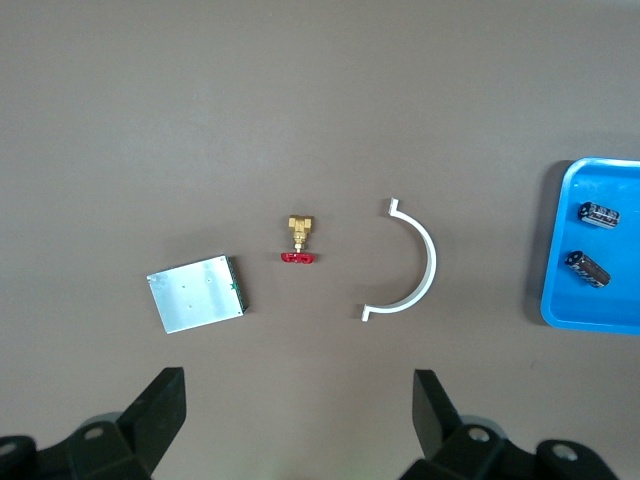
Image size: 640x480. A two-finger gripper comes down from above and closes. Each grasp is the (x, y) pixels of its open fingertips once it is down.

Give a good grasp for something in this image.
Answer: [[288, 238], [314, 238]]

